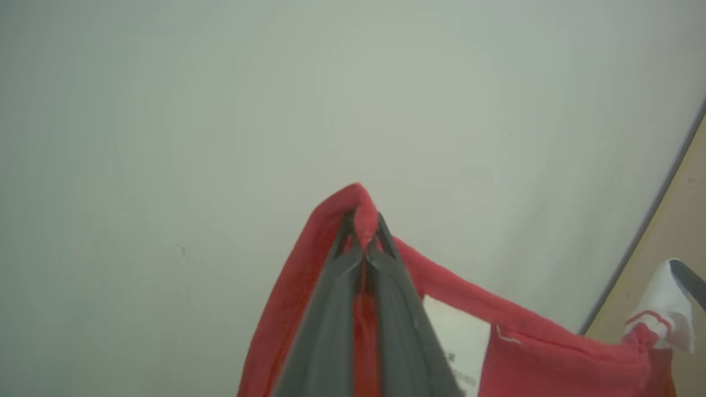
Of the point at (x=75, y=52) and the point at (x=180, y=285), nearest the camera position is the point at (x=75, y=52).
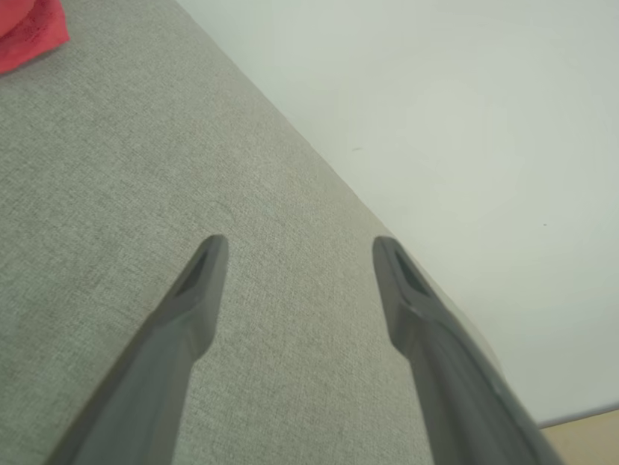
Of the point at (x=288, y=439) and the point at (x=28, y=89), nearest the camera position is the point at (x=28, y=89).
